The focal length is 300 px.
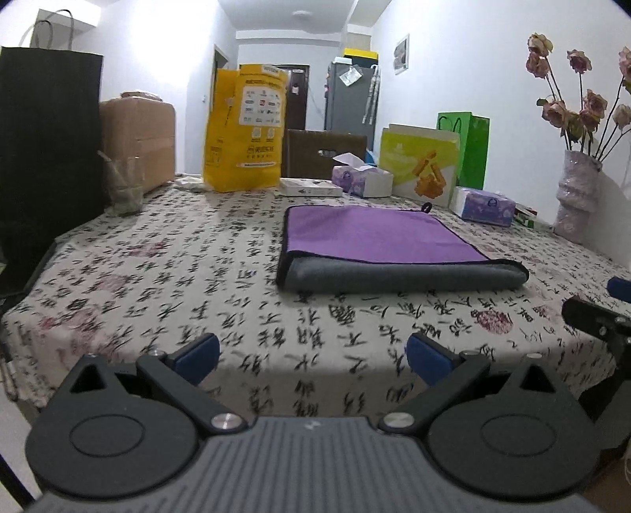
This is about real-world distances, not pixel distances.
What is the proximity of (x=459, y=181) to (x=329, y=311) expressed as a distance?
0.66 meters

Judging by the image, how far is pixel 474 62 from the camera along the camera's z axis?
3.554 feet

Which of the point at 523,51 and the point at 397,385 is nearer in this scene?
the point at 397,385

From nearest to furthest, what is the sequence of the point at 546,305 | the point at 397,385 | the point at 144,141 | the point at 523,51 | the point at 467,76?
1. the point at 397,385
2. the point at 546,305
3. the point at 144,141
4. the point at 523,51
5. the point at 467,76

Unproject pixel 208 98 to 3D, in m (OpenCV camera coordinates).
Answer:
(-1.303, -2.035, 3.072)

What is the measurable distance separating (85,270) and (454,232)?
0.56 meters

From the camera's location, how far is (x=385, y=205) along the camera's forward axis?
2.088 feet

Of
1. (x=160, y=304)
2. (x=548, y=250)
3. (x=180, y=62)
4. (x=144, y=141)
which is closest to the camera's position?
(x=160, y=304)

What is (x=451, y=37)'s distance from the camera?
1.23m

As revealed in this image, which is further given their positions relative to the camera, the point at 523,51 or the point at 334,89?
the point at 334,89

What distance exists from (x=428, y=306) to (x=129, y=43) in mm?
3403

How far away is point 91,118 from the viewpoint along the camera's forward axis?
0.37 metres

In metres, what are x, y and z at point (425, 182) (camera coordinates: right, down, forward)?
(0.286, -0.205, 0.699)

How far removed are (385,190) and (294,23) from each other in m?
4.29

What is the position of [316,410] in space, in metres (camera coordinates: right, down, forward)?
(0.002, 0.102, 0.188)

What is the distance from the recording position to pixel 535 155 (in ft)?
2.66

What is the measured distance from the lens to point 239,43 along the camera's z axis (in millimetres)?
3823

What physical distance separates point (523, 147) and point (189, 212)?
1168 mm

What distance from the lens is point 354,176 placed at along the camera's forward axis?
690 millimetres

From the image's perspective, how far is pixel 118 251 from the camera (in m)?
0.32

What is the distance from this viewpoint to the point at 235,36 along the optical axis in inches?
140.68

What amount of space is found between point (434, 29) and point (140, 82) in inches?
106.62

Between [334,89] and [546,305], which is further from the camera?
[334,89]
